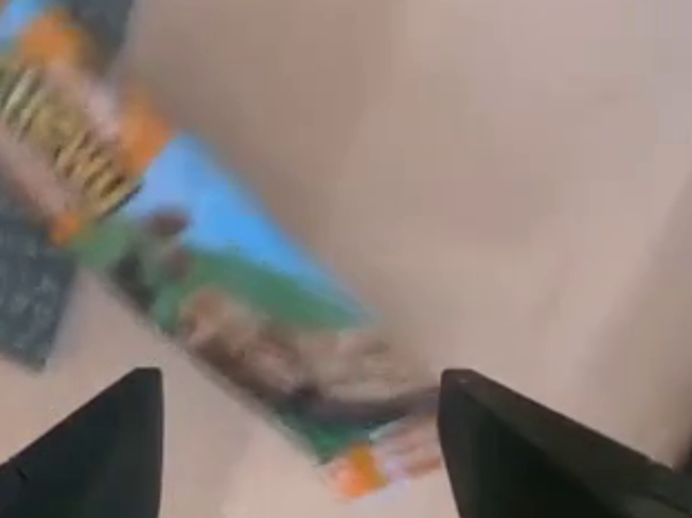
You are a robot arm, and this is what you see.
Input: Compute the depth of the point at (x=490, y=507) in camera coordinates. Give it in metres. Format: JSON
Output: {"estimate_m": 0.094}
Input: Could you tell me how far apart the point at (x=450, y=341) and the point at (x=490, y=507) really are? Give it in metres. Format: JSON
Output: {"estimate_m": 0.079}
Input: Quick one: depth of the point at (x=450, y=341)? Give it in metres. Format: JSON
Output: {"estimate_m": 0.171}
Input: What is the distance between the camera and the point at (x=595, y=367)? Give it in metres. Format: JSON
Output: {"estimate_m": 0.178}
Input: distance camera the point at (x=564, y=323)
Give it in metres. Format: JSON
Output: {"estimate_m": 0.174}
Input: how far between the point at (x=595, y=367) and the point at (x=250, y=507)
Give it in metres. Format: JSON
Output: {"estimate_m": 0.088}
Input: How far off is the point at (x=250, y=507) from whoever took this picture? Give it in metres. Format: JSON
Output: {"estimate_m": 0.176}
